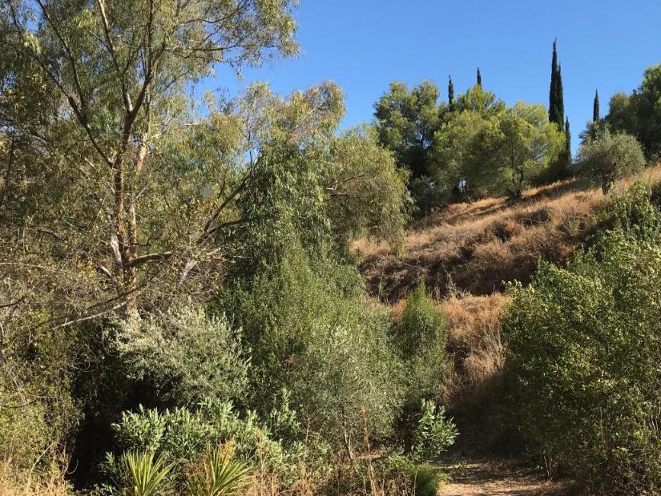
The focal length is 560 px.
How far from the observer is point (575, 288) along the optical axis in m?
6.68

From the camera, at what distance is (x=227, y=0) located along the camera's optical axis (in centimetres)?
1153

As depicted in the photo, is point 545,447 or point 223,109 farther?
point 223,109

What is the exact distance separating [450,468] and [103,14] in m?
10.4

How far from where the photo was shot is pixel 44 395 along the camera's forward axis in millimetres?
7941

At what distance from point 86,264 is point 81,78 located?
4.89 m

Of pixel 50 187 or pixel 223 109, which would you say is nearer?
pixel 50 187

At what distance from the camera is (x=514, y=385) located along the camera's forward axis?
927 centimetres

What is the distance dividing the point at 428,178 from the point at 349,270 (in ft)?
80.7

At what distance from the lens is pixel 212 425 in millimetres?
7135

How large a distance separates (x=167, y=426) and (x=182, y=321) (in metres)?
1.71

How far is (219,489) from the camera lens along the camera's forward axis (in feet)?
19.6

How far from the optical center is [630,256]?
5831mm

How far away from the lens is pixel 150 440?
21.8 feet

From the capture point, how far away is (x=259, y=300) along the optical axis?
32.3ft

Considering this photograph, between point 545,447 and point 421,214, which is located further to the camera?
point 421,214

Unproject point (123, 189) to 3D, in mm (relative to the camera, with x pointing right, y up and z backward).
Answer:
(-3586, 1019, -10244)

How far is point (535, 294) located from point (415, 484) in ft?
10.8

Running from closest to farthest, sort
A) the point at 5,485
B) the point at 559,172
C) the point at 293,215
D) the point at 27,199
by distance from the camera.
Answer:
the point at 5,485, the point at 27,199, the point at 293,215, the point at 559,172

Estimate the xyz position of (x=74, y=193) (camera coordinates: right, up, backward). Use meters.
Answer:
(-4.08, 0.87, -9.50)

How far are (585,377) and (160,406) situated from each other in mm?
6047

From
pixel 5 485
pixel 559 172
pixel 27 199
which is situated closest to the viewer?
pixel 5 485

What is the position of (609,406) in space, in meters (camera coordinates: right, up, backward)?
(2.95, -1.68, -5.69)
